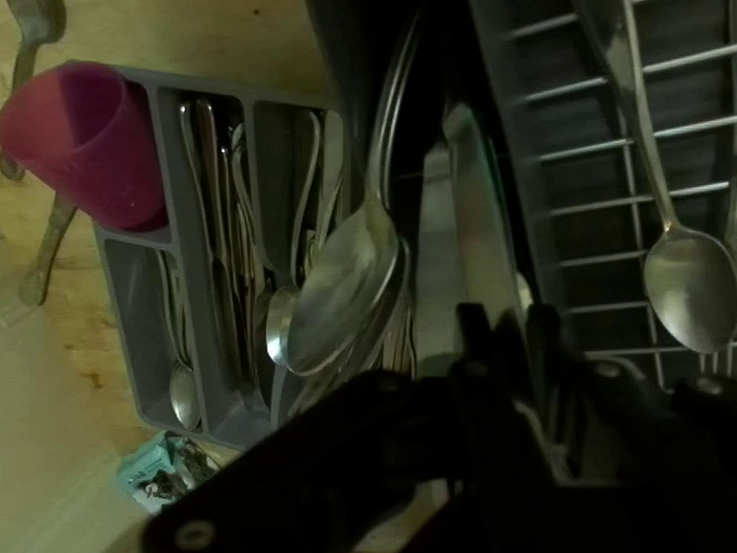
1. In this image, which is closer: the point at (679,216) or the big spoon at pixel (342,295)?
The big spoon at pixel (342,295).
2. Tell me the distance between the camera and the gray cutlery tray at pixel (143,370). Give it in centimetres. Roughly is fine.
52 centimetres.
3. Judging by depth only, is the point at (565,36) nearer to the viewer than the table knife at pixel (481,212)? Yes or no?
No.
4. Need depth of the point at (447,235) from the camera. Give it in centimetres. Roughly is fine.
19 centimetres.
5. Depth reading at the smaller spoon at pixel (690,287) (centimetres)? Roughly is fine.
29 centimetres.
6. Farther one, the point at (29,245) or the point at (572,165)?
The point at (29,245).
